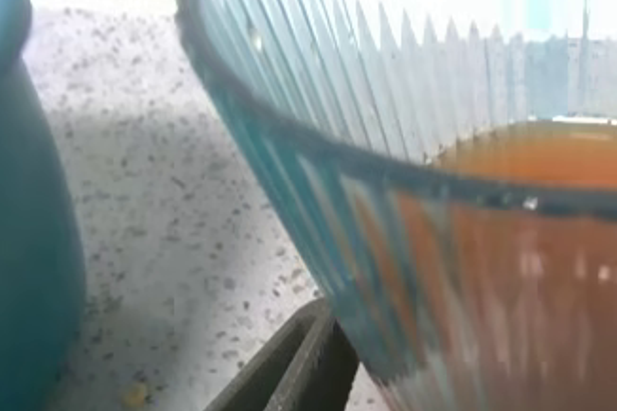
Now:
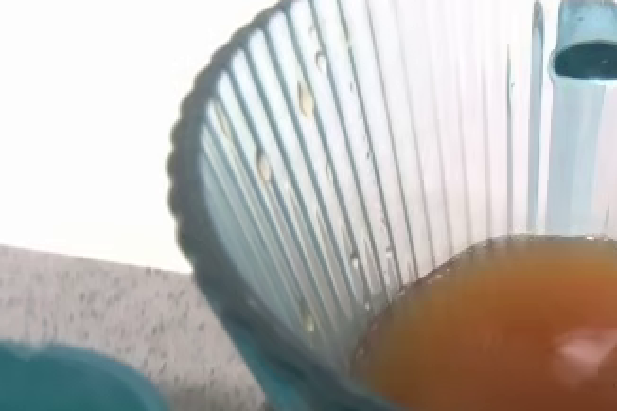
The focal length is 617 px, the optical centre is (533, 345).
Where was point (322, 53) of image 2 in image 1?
out of view
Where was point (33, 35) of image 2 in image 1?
out of view
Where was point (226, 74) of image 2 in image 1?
out of view
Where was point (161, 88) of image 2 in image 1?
out of view
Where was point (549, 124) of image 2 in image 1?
out of view
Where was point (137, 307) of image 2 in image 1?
[53, 46]
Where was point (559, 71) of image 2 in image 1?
out of view
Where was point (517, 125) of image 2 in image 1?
out of view
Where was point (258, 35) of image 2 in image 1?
out of view
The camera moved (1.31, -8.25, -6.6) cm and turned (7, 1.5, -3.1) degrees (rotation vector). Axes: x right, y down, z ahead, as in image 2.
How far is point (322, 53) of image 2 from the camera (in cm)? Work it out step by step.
Match in image 1: out of view, so can't triangulate
Depth ≈ 9.1 cm
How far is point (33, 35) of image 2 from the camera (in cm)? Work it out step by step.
Match in image 1: out of view, so can't triangulate
Depth ≈ 25.7 cm
